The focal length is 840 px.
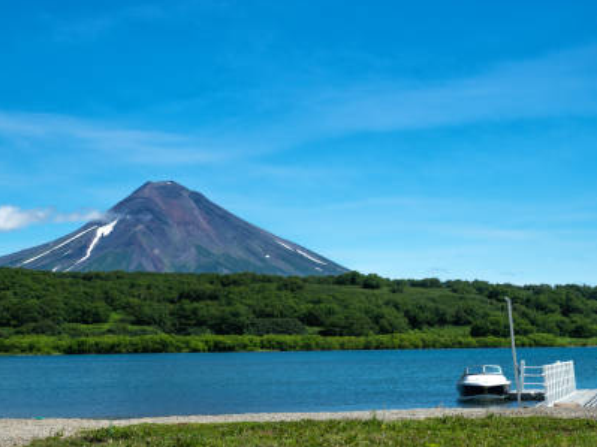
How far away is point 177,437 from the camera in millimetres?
20074

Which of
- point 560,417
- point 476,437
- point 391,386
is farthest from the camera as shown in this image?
point 391,386

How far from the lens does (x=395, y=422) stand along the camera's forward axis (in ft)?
76.1

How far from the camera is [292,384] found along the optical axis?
6183cm

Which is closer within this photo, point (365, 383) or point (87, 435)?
point (87, 435)

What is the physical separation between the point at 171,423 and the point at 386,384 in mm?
36114

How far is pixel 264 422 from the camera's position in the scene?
2489 cm

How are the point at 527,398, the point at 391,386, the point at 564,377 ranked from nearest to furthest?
the point at 564,377
the point at 527,398
the point at 391,386

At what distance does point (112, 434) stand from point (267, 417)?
9.12 m

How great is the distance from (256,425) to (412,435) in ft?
18.2

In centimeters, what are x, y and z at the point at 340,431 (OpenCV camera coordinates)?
(104, 517, 2092)

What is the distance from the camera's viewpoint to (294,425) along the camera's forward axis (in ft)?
75.5

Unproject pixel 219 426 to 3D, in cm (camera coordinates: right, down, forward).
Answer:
(-222, 570, 2348)

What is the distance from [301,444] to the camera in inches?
730

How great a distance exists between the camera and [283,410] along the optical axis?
41.6m

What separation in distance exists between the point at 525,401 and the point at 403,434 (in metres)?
28.4

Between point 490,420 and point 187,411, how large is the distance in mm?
22390

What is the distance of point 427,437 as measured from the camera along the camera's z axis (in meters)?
19.2

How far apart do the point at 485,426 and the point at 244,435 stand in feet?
20.2

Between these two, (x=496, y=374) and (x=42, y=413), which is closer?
(x=42, y=413)

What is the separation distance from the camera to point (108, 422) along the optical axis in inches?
1129

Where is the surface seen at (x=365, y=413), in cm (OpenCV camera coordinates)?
(245, 695, 3081)
